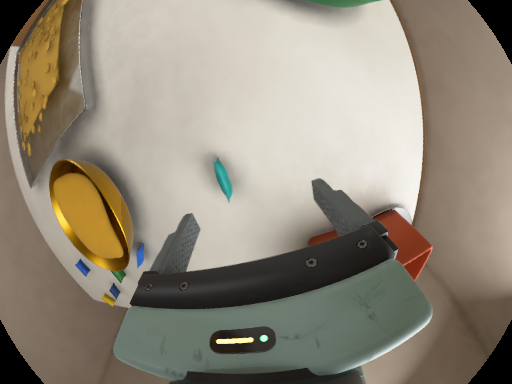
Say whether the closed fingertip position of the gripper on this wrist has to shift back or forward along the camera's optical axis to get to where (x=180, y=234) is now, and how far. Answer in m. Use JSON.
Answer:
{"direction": "back", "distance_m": 0.031}

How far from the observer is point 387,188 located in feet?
1.084

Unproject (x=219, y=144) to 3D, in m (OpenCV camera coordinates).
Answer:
(-0.063, -0.081, 0.283)

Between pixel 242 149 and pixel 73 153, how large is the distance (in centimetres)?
45.7

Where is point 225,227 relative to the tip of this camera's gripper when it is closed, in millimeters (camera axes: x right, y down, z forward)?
(-61, 62, 202)

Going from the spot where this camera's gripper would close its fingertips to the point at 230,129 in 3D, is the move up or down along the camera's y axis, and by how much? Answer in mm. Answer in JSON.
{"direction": "up", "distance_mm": 118}

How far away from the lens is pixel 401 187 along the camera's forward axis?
33.1 cm

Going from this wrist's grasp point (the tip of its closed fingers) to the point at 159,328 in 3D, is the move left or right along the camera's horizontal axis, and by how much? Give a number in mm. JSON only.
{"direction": "left", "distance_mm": 30}

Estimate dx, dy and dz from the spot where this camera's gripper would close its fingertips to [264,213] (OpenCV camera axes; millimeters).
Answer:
(20, 30, 191)

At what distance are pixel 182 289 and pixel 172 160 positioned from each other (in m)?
0.283

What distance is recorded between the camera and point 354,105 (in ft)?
0.841

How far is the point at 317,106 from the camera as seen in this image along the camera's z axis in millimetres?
260

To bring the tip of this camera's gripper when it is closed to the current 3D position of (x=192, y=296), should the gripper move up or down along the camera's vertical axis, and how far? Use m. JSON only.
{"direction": "down", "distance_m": 0.026}

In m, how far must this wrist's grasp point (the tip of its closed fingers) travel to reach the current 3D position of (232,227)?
0.217

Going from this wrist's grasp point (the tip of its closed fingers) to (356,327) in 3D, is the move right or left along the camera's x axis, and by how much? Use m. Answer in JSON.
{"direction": "right", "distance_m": 0.029}

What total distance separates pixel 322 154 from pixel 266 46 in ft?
0.714

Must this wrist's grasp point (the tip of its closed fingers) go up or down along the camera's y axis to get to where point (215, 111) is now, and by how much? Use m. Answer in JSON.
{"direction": "up", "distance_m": 0.147}

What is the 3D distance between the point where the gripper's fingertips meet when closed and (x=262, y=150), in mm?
163

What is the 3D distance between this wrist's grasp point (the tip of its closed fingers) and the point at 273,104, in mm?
193

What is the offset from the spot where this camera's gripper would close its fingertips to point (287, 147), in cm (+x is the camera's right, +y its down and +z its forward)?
(5.8, -9.0, 13.7)
